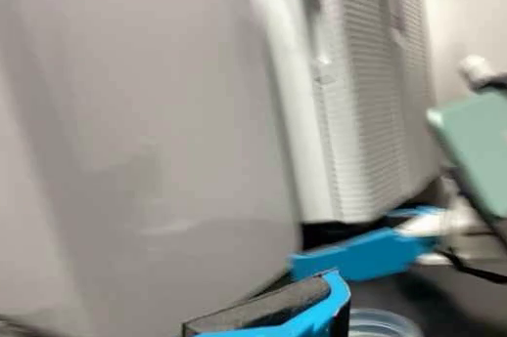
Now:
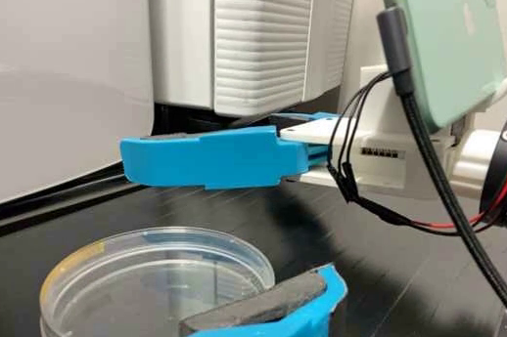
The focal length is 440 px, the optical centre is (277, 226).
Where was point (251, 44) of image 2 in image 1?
[362, 169]
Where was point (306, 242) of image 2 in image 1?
[440, 311]
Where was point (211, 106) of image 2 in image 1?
[338, 219]
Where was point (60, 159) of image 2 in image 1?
[245, 278]
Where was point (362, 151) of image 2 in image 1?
[463, 235]
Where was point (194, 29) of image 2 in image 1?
[318, 168]
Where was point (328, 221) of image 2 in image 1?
[454, 292]
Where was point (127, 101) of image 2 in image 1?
[280, 228]
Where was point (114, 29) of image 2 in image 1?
[267, 183]
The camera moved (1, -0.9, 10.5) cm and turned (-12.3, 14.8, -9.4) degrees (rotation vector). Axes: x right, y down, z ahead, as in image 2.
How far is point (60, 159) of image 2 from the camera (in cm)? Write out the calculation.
Same point in image 1: (245, 278)
Lens distortion: small
Without the rotation = (245, 278) rotated by (12.3, -14.8, 9.4) degrees = (125, 167)
Shift in x = 125 - 60 = 65 px
Pixels from centre = 125 - 277 = -152 px
Depth = (focal length · move right - pixels from centre · move ahead) / shift = (440 · 1 - (-152) · 10.5) / 65 = (440 - (-1596)) / 65 = 2036 / 65 = 31.3 cm
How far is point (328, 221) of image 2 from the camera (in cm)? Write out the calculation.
Same point in image 1: (454, 292)
Lens distortion: small
Without the rotation = (454, 292) rotated by (12.3, -14.8, 9.4) degrees = (326, 213)
Shift in y = 213 - 221 = -8 px, too small to triangulate
Depth ≈ 30.1 cm
